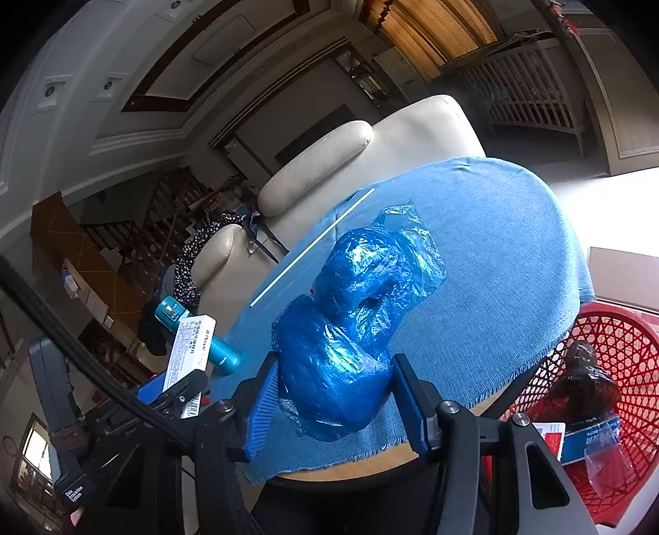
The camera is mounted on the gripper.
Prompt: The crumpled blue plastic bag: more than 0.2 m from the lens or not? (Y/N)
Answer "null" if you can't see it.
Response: N

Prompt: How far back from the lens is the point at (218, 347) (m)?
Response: 0.53

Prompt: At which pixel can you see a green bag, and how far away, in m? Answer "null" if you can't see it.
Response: null

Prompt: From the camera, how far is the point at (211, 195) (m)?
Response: 3.23

